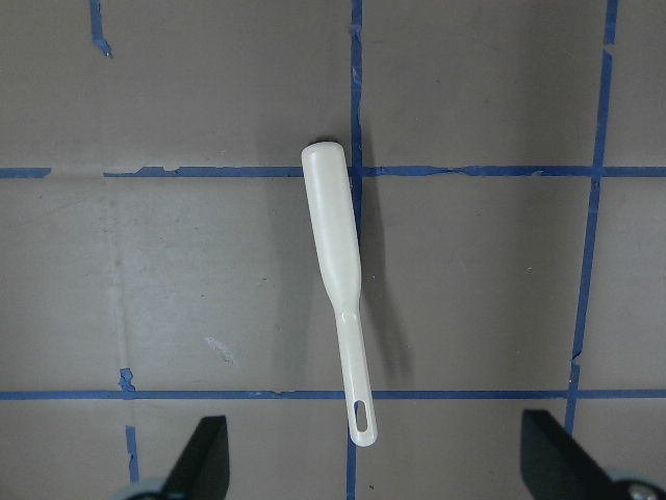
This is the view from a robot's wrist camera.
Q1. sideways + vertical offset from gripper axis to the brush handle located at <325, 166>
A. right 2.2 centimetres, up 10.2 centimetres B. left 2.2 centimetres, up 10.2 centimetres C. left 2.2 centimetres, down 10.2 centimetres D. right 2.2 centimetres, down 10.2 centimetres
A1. B. left 2.2 centimetres, up 10.2 centimetres

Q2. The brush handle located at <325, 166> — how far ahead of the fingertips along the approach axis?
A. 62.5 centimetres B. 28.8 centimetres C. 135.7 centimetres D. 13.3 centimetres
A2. B. 28.8 centimetres

